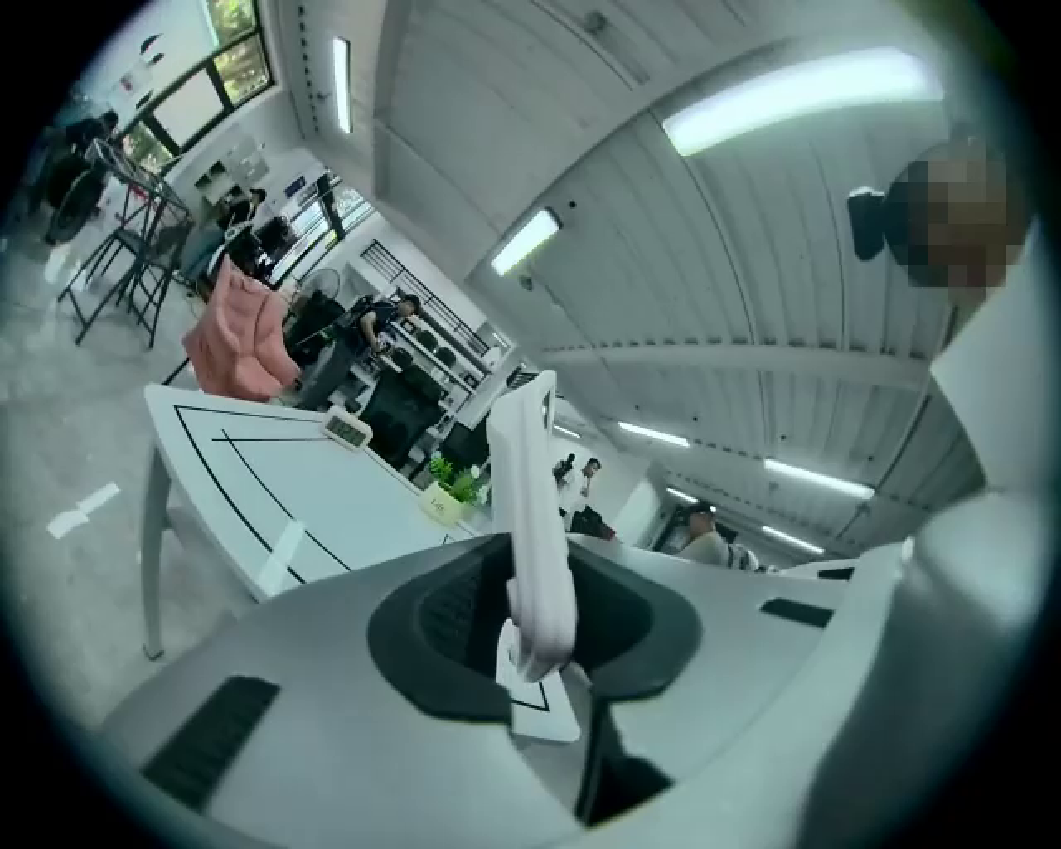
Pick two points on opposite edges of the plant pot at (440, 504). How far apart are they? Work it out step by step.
True size ~ 12.8 cm
Edges: (424, 490), (459, 521)
Size in pixels = sqrt((459 - 424)**2 + (521 - 490)**2) = 47 px
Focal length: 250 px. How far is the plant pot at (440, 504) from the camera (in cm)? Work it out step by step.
Distance = focal length * true size / size in pixels = 250 * 12.8 / 47 = 68.1 cm
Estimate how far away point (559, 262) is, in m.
2.369
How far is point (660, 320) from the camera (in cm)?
219.8
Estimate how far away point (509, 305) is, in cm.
375.9
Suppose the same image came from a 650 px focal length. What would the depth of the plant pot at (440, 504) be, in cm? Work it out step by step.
Distance = focal length * true size / size in pixels = 650 * 12.8 / 47 = 177.0 cm
